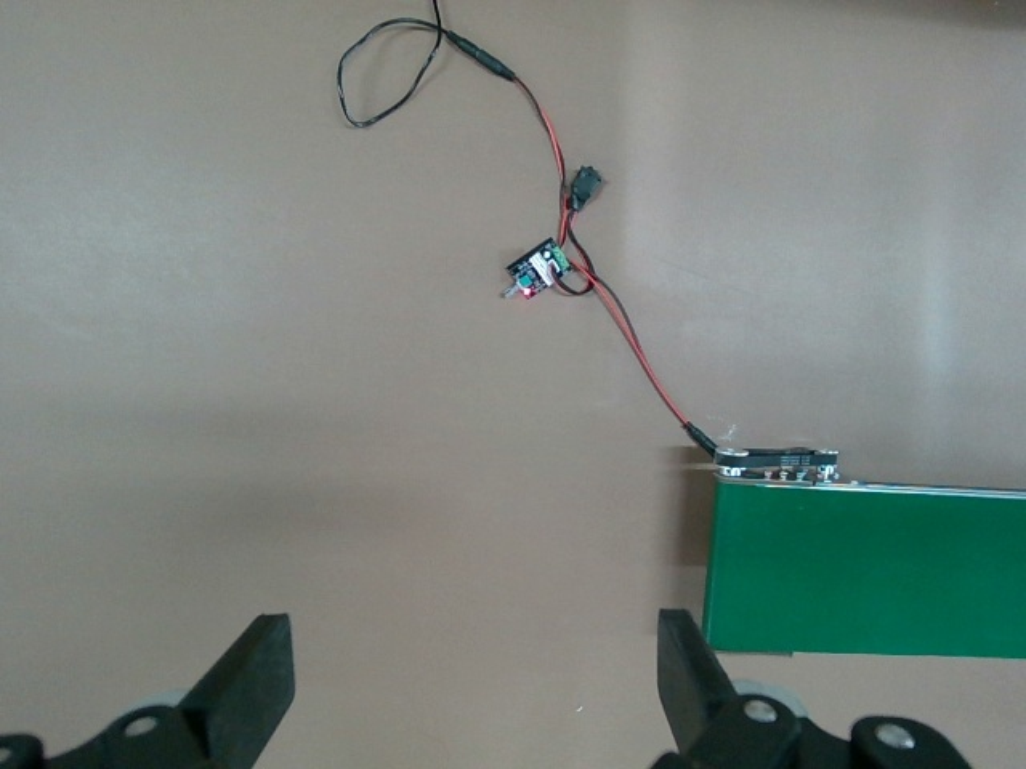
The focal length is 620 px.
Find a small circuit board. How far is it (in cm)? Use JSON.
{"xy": [536, 271], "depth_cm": 55.9}
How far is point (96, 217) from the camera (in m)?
0.545
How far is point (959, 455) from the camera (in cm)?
60.4
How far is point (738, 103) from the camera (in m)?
0.560
